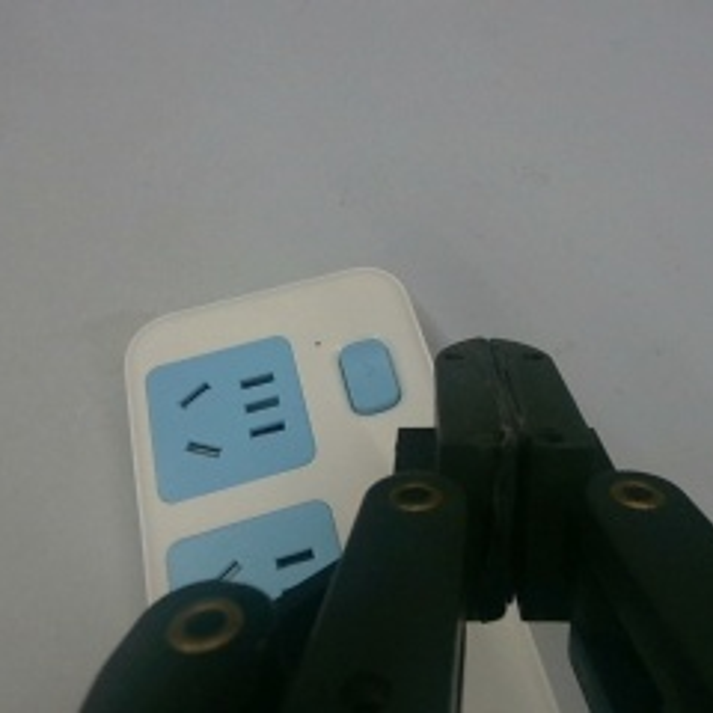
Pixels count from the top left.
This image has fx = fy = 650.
- Reading the photo right to left like a line of Arabic text, do you come to the power strip after or before the photo's centre?
- After
- For a grab at the centre of this view, which way should the robot correct to get the power strip, right or left?
- Left
